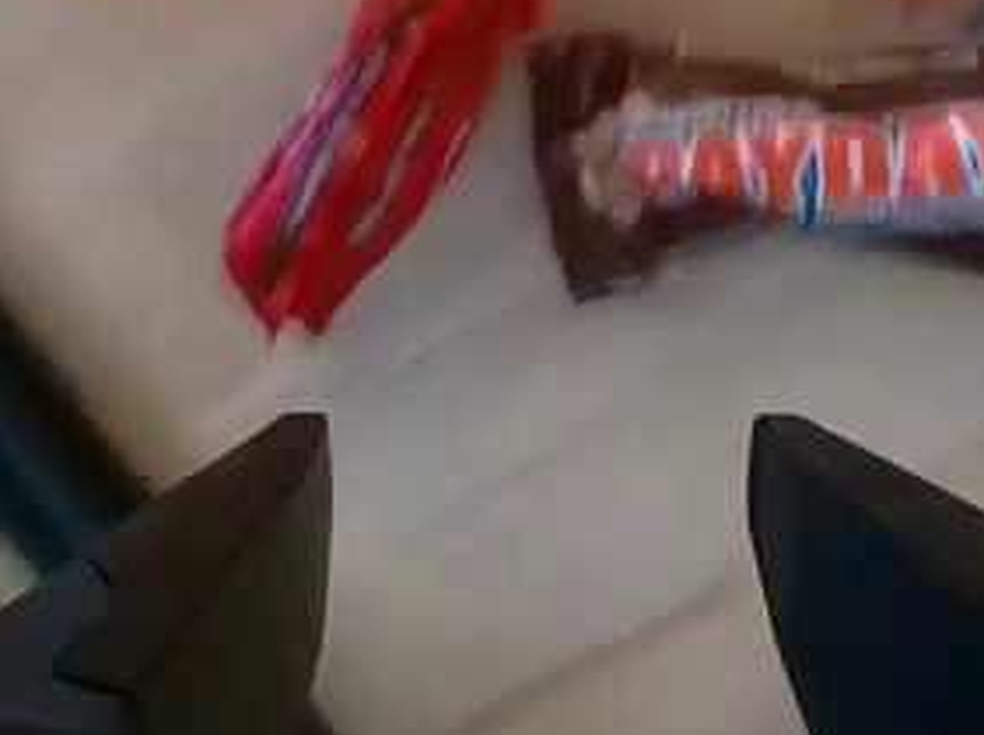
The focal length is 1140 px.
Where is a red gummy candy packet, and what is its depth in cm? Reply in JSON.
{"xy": [369, 145], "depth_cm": 16.7}
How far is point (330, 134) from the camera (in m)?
0.169
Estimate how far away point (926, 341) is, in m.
0.185
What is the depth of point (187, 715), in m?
0.064
